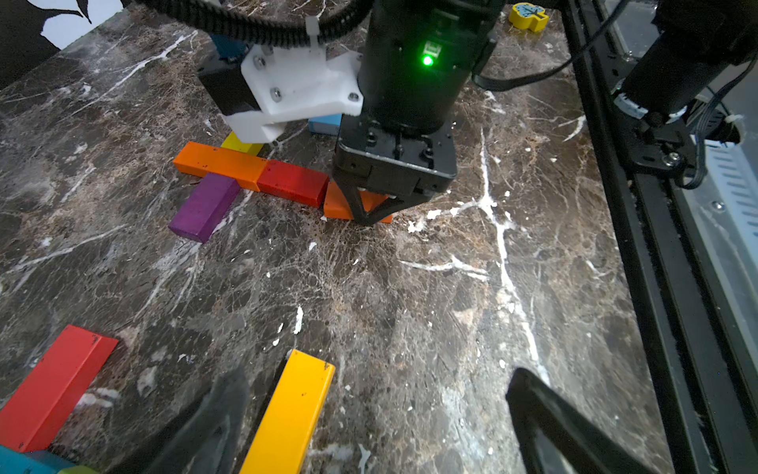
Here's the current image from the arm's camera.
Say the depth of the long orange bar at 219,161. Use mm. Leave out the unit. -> 255
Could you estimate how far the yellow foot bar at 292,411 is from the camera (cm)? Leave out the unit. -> 15.7
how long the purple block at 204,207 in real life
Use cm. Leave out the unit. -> 6.1
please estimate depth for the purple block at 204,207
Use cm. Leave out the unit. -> 22.9
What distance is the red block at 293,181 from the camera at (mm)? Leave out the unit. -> 243
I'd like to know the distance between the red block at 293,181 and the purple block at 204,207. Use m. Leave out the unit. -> 0.078
